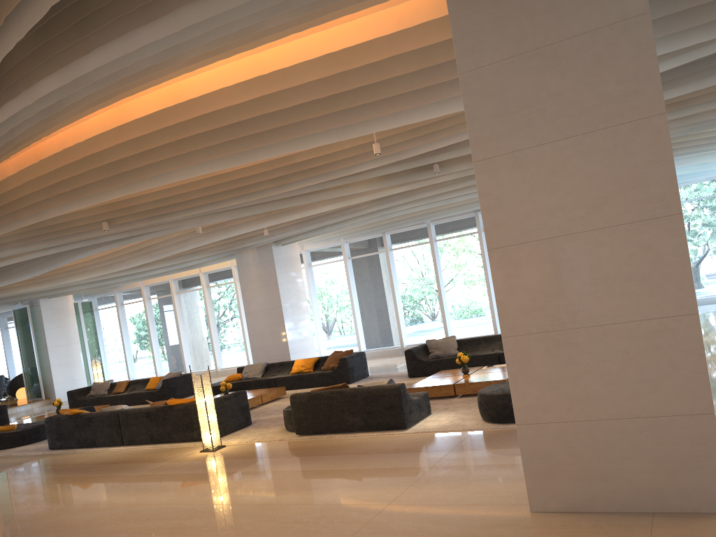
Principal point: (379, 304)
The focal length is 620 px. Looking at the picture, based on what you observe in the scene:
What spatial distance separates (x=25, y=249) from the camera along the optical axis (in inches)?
422

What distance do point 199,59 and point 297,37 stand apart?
2.85 feet

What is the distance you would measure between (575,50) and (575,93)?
0.89ft

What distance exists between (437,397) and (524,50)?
246 inches

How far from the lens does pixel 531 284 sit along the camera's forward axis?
4251 millimetres

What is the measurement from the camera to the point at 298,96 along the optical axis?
6295 mm

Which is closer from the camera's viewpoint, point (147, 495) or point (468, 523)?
point (468, 523)

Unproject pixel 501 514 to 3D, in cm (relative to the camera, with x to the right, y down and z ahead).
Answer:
(87, 150, 443)

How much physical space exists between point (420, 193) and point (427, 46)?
6.27 m

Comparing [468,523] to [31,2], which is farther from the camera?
[468,523]

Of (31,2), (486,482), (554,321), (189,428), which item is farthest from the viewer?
(189,428)

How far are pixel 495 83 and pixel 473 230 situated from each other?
12513 mm

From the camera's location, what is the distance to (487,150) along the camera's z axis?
431cm

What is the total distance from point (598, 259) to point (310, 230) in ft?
38.5

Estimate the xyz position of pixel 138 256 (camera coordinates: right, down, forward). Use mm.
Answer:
(-5927, -1166, 15271)

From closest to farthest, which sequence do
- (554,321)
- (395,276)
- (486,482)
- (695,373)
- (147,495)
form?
(695,373) → (554,321) → (486,482) → (147,495) → (395,276)

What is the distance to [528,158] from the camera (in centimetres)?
419

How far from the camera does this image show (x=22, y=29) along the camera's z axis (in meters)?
3.59

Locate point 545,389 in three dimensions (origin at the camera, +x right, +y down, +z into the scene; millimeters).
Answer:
(1139, 588, 4265)

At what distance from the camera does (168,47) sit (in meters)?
4.22

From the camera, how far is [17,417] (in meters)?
17.9

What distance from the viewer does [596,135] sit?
3.99m

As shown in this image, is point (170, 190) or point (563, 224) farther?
point (170, 190)
